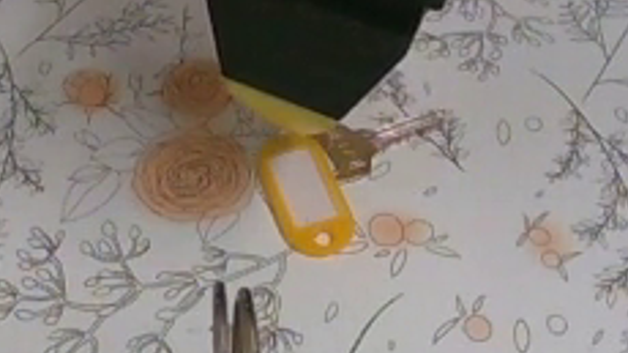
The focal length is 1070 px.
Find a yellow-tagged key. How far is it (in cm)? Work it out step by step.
Position in the image: (296, 173)
Endpoints: (271, 212), (336, 184)
Apparent size = sqrt((336 - 271)^2 + (212 - 184)^2) = 71 px
True size ≈ 2.3 cm
Depth = focal length * true size / apparent size = 1070 * 2.3 / 71 = 34.7 cm
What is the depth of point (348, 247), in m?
0.327
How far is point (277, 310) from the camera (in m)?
0.312
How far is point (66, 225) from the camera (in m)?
0.339
